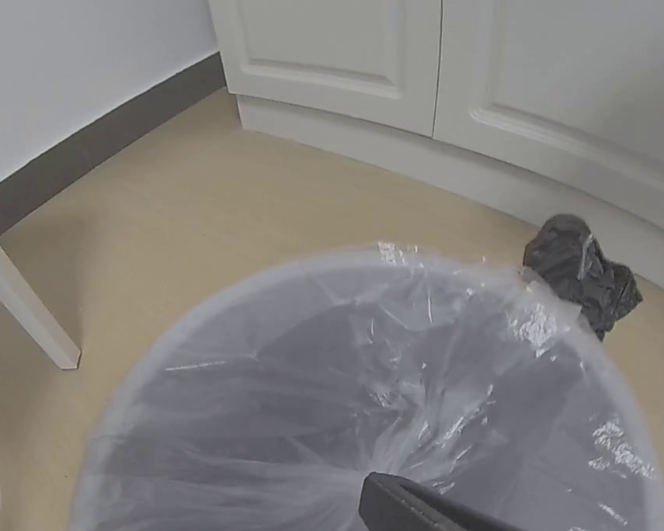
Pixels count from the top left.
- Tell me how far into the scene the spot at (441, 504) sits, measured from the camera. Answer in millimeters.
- about 79 mm
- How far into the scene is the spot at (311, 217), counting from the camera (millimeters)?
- about 610 mm
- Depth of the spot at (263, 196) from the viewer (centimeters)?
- about 65 cm
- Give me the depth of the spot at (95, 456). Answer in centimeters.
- about 13 cm
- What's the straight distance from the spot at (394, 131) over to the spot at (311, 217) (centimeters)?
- about 19 cm
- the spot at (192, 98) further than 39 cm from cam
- yes
